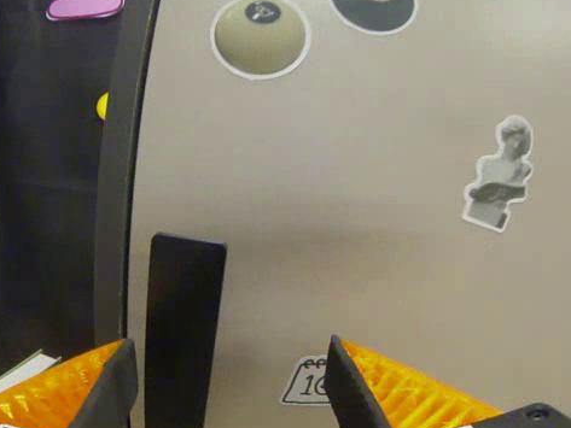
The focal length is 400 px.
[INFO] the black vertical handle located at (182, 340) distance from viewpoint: 173 millimetres.
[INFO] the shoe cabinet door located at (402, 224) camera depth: 172 millimetres.
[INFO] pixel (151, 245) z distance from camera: 167 millimetres.
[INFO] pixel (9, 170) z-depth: 582 millimetres.
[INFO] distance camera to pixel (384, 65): 159 millimetres.
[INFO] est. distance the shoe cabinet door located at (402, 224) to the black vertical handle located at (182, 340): 117 millimetres.
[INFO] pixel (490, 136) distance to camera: 165 millimetres.
